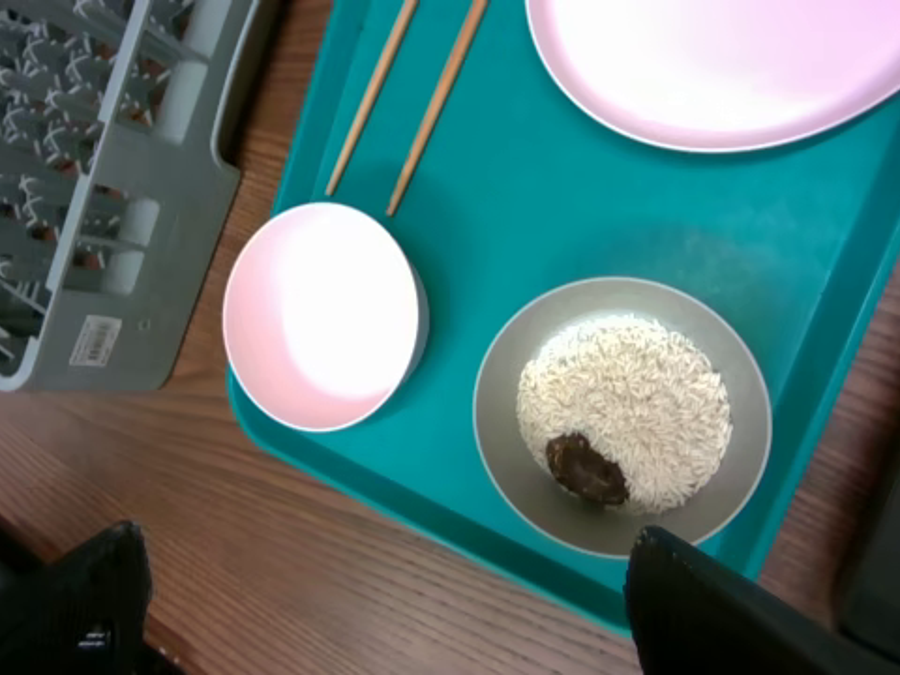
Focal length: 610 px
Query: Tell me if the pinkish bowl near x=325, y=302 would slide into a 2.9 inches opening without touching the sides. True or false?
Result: false
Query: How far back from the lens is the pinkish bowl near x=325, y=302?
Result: around 14.1 inches
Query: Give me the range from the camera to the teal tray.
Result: around 12.4 inches
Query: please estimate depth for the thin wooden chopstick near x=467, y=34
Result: around 13.0 inches
